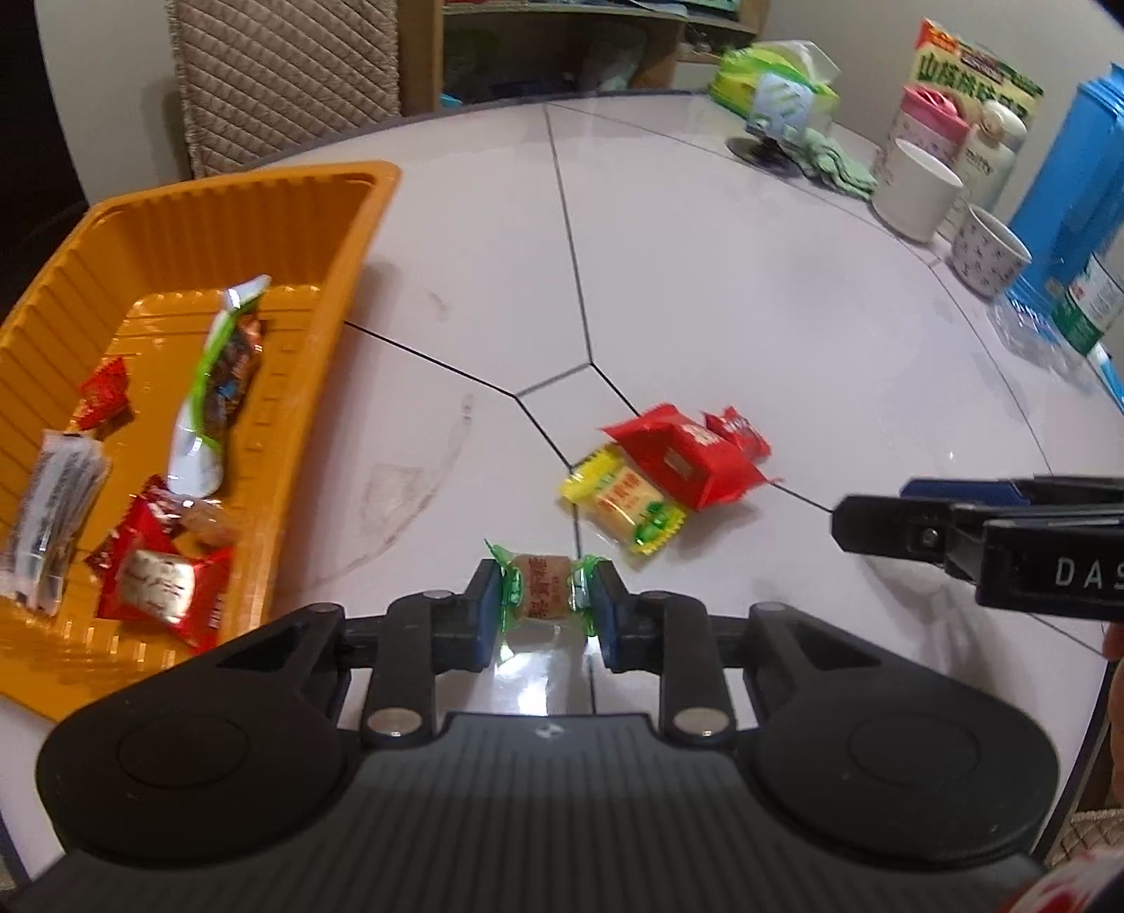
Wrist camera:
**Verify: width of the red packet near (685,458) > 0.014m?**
yes

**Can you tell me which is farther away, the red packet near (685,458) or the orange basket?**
orange basket

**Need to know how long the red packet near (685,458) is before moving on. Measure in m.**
0.053

